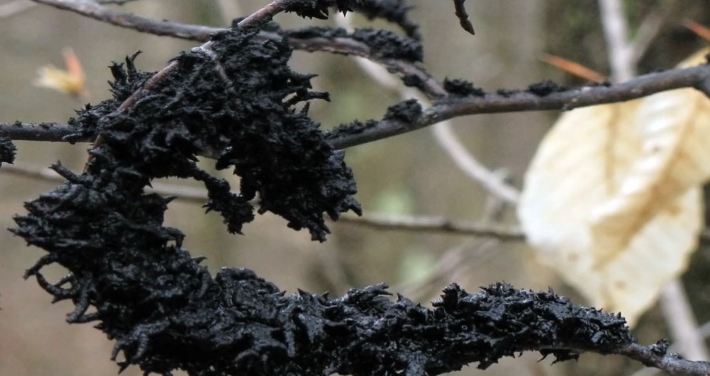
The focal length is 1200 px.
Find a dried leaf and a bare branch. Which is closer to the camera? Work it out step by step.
Dried leaf: pixel (64, 76), depth ~ 29.6 cm
Bare branch: pixel (432, 224), depth ~ 32.8 cm
Depths: 29.6 < 32.8
Closer: dried leaf
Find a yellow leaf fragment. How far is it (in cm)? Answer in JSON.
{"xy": [589, 185], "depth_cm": 28.8}
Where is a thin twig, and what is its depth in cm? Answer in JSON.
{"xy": [439, 129], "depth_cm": 38.6}
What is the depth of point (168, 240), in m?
0.175
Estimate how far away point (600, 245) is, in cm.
27.6
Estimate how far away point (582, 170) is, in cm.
28.9
